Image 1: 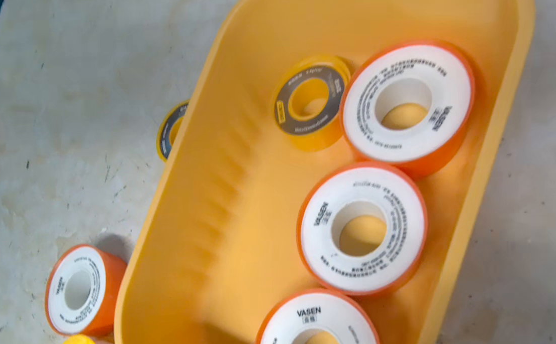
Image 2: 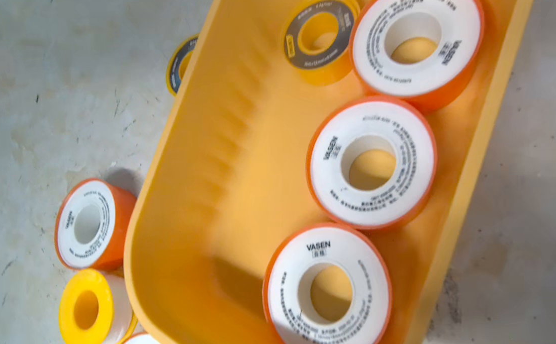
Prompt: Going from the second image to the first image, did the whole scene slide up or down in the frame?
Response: down

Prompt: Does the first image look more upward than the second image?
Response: yes

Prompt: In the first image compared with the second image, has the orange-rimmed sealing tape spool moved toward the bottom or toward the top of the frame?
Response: toward the bottom

